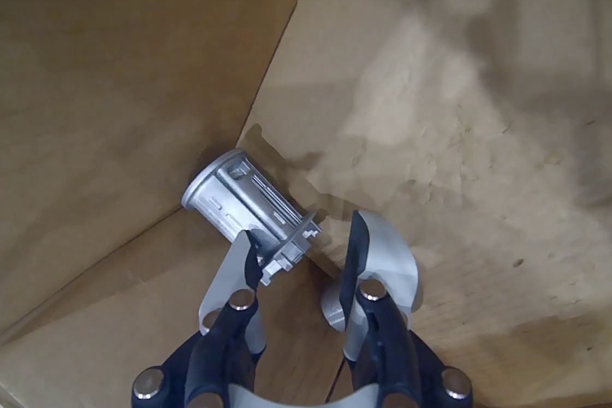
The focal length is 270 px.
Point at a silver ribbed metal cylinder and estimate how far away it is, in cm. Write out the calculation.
Pixel: (248, 202)
Edges: (227, 239), (276, 189)
Span in pixels = sqrt((276 - 227)**2 + (239 - 189)**2) = 70 px
Actual span ~ 3.6 cm
Distance from the camera = focal length * actual span / span in pixels = 270 * 3.6 / 70 = 13.9 cm
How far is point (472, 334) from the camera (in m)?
0.168
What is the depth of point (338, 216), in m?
0.161
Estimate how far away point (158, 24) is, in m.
0.067
